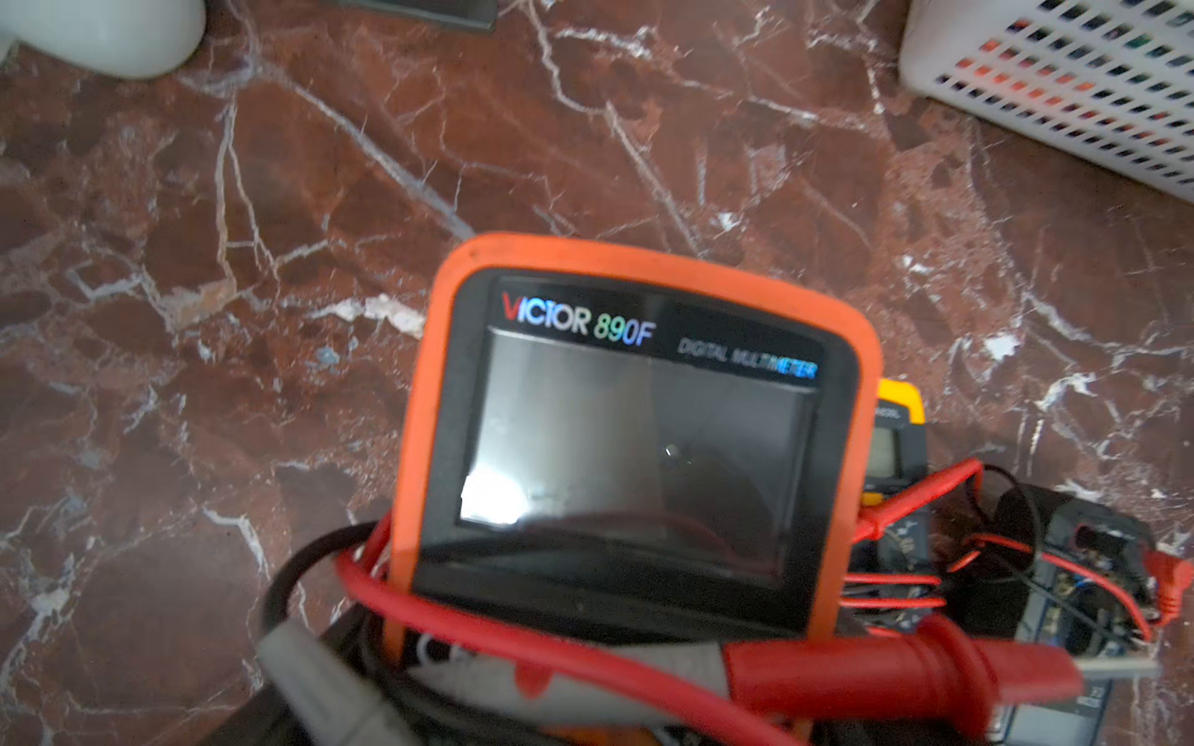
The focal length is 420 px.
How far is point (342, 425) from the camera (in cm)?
20.1
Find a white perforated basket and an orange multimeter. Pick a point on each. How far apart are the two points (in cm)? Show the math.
White perforated basket: pixel (1071, 71), depth ≈ 20.2 cm
Orange multimeter: pixel (569, 386), depth ≈ 6.8 cm
Difference in the image plane ≈ 27.3 cm
Depth difference = 20.2 - 6.8 = 13.4 cm
Distance = √(difference in the image plane² + depth difference²) = √(27.3² + 13.4²) = 30.4 cm
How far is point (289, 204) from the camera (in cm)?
21.1
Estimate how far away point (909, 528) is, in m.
0.183
